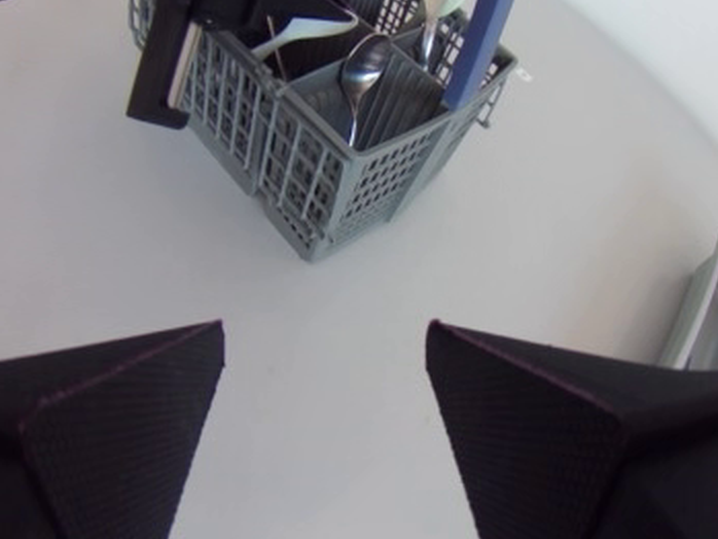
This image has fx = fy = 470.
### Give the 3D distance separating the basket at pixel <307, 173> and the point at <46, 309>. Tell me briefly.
About 18.1 cm, straight-line.

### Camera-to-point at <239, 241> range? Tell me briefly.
The point at <239, 241> sits about 29.1 cm away.

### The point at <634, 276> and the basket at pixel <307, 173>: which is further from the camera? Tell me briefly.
It's the point at <634, 276>.

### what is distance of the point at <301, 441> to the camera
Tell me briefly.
That's 25.0 cm.

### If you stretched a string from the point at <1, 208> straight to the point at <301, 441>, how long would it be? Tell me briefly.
25.2 cm or so.

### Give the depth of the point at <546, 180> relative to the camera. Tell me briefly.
I'd estimate 38.8 cm.

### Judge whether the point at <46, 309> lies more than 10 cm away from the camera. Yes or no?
yes

